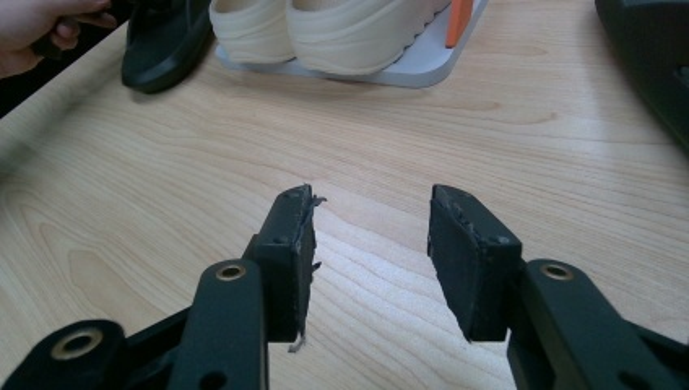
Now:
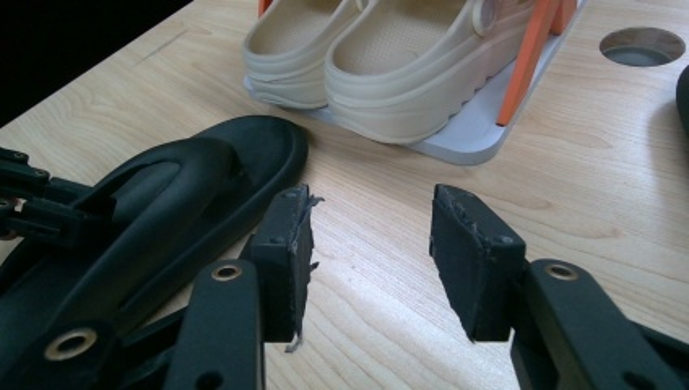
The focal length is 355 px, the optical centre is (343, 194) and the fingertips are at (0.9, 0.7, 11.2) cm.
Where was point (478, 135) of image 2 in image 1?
[431, 59]
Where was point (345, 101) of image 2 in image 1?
[306, 39]
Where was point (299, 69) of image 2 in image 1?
[264, 22]
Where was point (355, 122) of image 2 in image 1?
[318, 59]
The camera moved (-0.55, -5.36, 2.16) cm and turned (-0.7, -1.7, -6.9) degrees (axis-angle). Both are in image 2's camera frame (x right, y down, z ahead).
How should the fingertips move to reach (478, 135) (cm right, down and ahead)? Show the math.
Same point in image 1: (431, 59)
Lens distortion: small
With the camera's turn undone = (431, 59) rotated by (0.7, 1.7, 6.9) degrees = (459, 65)
Shift in y = 65 - 135 = -70 px
Pixels from centre = 65 - 194 = -129 px
Depth = (focal length * move down - pixels from centre * move ahead) / shift = (355 * (-5.36) - (-129) * 2.16) / (-70) = (-1902.8 - (-278.64)) / (-70) = -1624.16 / (-70) = 23.2 cm
Right of the camera = (x - centre x) * depth / focal length = (478 - 343) * 23.2 / 355 = 8.8 cm
Down from the camera = (y - centre y) * depth / focal length = (135 - 194) * 23.2 / 355 = -3.9 cm
Offset = (right, down, depth) - fingertips = (8.8, -3.9, 23.2) - (0.9, 0.7, 11.2) = (7.9, -4.6, 12.0) cm
Would the fingertips close on that exact spot? no
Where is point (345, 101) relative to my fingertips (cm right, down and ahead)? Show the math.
Same point in image 1: (306, 39)
Lens distortion: small
With the camera's turn undone = (306, 39) rotated by (0.7, 1.7, 6.9) degrees = (336, 31)
Shift in y = 31 - 101 = -70 px
Pixels from centre = 31 - 194 = -163 px
Depth = (focal length * move down - pixels from centre * move ahead) / shift = (355 * (-5.36) - (-163) * 2.16) / (-70) = (-1902.8 - (-352.08)) / (-70) = -1550.72 / (-70) = 22.2 cm
Right of the camera = (x - centre x) * depth / focal length = (345 - 343) * 22.2 / 355 = 0.1 cm
Down from the camera = (y - centre y) * depth / focal length = (101 - 194) * 22.2 / 355 = -5.8 cm
Offset = (right, down, depth) - fingertips = (0.1, -5.8, 22.2) - (0.9, 0.7, 11.2) = (-0.8, -6.5, 11.0) cm
Would the fingertips close on that exact spot? no
